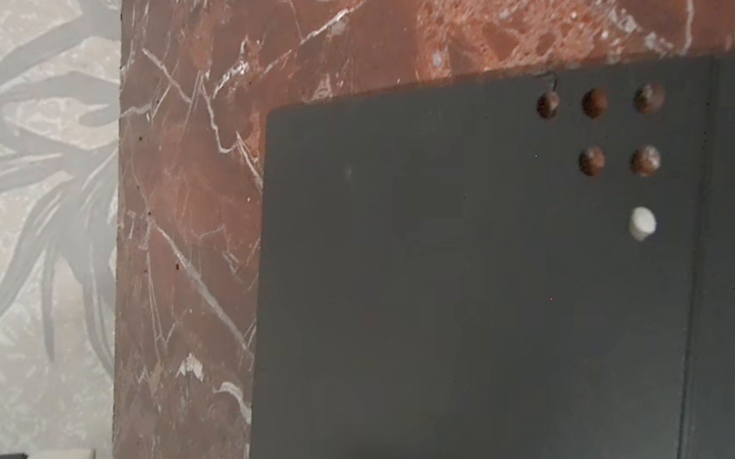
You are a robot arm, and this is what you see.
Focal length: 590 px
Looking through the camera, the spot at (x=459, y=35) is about 205 mm away.
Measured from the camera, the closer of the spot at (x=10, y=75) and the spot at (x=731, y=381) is the spot at (x=731, y=381).
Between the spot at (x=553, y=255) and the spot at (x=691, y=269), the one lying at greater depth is the spot at (x=553, y=255).
